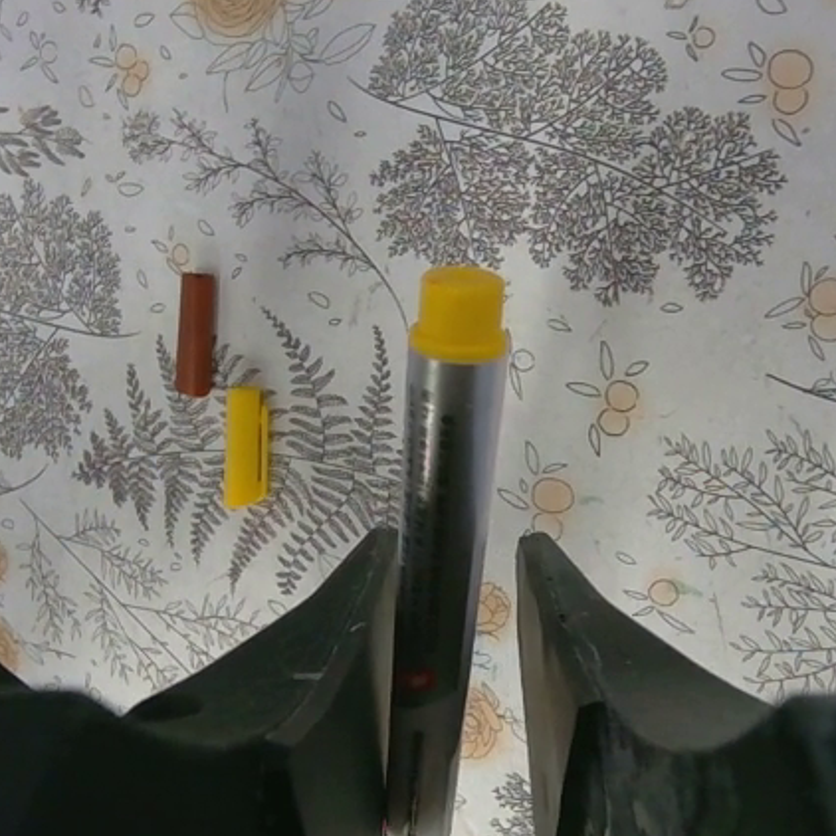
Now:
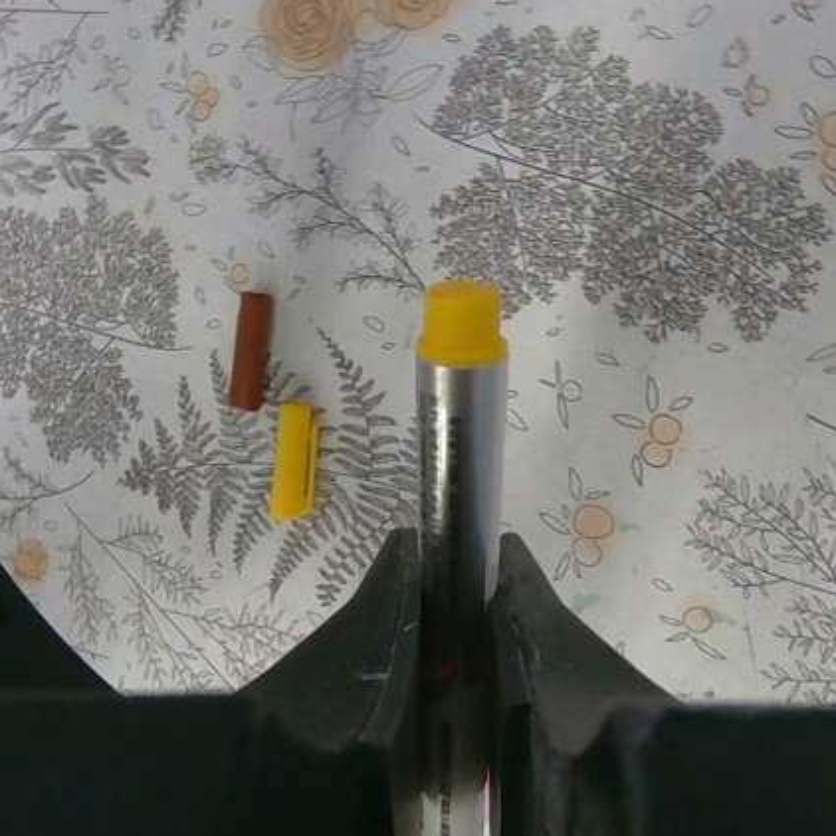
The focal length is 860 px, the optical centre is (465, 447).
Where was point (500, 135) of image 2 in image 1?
[437, 95]
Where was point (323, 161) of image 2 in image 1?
[259, 132]
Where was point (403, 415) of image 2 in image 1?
[353, 394]
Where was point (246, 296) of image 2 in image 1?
[188, 277]
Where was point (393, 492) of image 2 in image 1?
[347, 474]
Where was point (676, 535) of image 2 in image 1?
[638, 506]
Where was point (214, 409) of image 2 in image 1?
[164, 396]
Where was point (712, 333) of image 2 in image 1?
[665, 293]
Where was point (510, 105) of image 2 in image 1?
[446, 62]
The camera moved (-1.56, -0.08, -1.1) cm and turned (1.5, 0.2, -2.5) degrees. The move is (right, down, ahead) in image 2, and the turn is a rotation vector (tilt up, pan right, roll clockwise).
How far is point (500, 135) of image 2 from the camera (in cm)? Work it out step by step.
Match in image 1: (437, 95)
Lens distortion: small
Without the rotation = (437, 95) rotated by (-1.5, -0.2, 2.5) degrees = (449, 120)
Disparity in x = 449 - 500 = -51 px
Pixels from centre = 449 - 465 = -16 px
Depth = (focal length * move right - pixels from centre * move ahead) / disparity = (860 * (-1.56) - (-16) * (-1.1)) / (-51) = (-1341.6 - 17.6) / (-51) = -1359.2 / (-51) = 26.7 cm
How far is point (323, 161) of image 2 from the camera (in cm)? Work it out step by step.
Match in image 1: (259, 132)
Lens distortion: small
Without the rotation = (259, 132) rotated by (-1.5, -0.2, 2.5) degrees = (271, 148)
Disparity in x = 271 - 323 = -52 px
Pixels from centre = 271 - 465 = -194 px
Depth = (focal length * move right - pixels from centre * move ahead) / disparity = (860 * (-1.56) - (-194) * (-1.1)) / (-52) = (-1341.6 - 213.4) / (-52) = -1555 / (-52) = 29.9 cm
